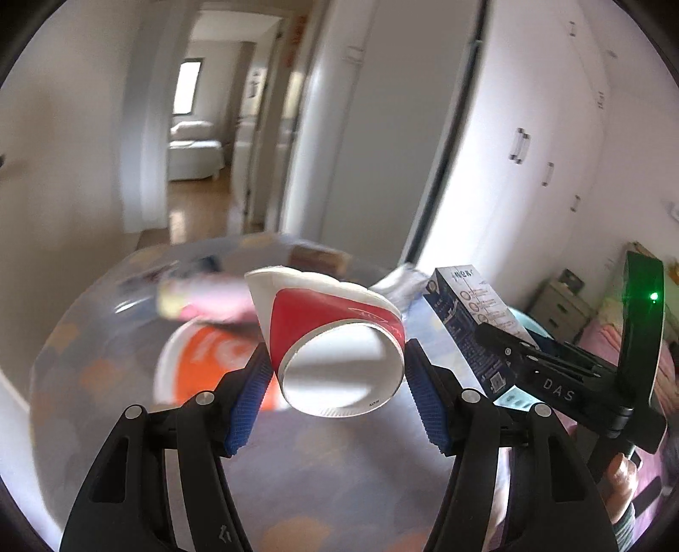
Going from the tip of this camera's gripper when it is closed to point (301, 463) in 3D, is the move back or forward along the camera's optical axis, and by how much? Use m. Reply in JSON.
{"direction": "forward", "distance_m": 0.055}

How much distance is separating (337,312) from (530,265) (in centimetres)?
174.1

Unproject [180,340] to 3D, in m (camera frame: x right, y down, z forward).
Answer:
(-0.146, 0.055, 0.203)

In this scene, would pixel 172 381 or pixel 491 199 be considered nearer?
pixel 172 381

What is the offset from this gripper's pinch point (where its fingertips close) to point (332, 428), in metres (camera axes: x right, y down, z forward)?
(-0.007, 0.107, 0.092)

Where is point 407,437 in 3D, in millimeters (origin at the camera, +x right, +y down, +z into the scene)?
(69, 161, 226)

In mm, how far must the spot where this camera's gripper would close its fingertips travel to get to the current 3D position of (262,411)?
148

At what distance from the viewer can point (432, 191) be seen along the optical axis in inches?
25.39

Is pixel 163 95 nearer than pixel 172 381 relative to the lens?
No

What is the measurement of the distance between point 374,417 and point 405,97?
83.6 centimetres

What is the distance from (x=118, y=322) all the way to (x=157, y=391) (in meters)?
0.121

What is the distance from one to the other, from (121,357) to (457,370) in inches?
16.60

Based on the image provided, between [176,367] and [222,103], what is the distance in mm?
5162

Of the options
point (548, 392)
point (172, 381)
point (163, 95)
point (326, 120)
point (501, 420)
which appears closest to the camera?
point (501, 420)

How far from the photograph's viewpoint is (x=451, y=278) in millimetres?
223

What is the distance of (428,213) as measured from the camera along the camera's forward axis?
67.2 cm

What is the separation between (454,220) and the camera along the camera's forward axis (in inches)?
27.72

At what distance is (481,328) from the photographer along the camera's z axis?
17.9 centimetres

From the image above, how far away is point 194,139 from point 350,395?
4689 mm

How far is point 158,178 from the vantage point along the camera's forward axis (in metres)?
1.658

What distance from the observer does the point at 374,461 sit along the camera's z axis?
0.656 feet

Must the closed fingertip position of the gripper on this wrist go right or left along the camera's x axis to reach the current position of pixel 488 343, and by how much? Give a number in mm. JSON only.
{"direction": "right", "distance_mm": 111}

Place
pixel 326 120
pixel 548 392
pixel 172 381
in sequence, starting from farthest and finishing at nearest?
1. pixel 326 120
2. pixel 172 381
3. pixel 548 392

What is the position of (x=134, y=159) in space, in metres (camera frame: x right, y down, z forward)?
(-1.641, -0.970, 1.428)

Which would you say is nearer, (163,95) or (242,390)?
(242,390)

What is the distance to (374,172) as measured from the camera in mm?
840

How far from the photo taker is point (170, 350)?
0.190m
